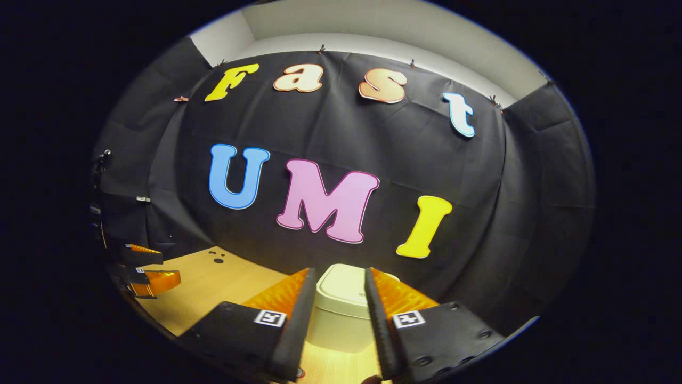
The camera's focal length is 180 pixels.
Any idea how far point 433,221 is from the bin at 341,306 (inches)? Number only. 20.1
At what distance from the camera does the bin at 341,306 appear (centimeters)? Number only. 27.8
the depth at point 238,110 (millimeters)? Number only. 561
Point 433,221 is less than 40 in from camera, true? yes
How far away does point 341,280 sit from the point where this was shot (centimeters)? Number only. 37.9
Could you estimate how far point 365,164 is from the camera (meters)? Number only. 0.605
